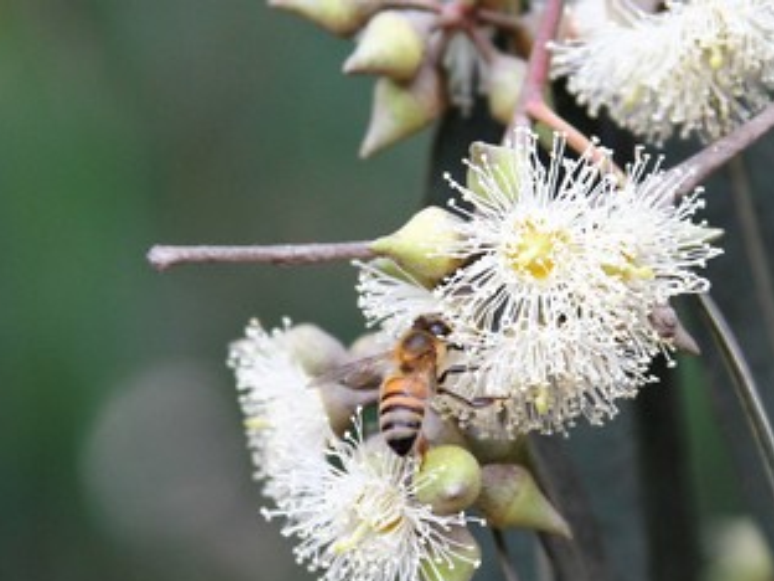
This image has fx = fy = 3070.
### How much is the width of the white eucalyptus flower at (x=564, y=286)? Roughly is fine.
Roughly 3 centimetres.

### Determine the length of the cluster of blossoms at (x=509, y=371). Roughly is fine.
Best guess, 5 centimetres.

### Width across the cluster of blossoms at (x=509, y=371), please. Roughly is fine.
roughly 3 centimetres

